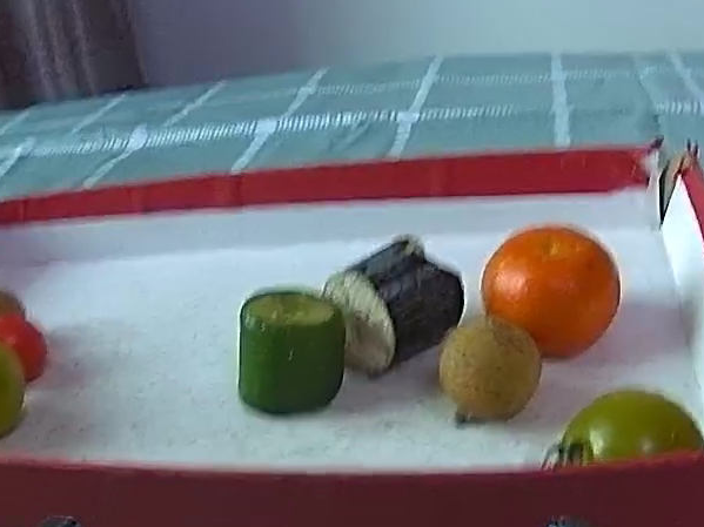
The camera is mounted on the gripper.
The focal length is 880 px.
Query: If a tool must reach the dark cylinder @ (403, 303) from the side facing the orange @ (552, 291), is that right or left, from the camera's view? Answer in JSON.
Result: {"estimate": "right"}
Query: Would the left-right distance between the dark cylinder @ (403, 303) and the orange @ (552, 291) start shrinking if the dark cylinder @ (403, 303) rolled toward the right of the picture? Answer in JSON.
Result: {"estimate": "yes"}
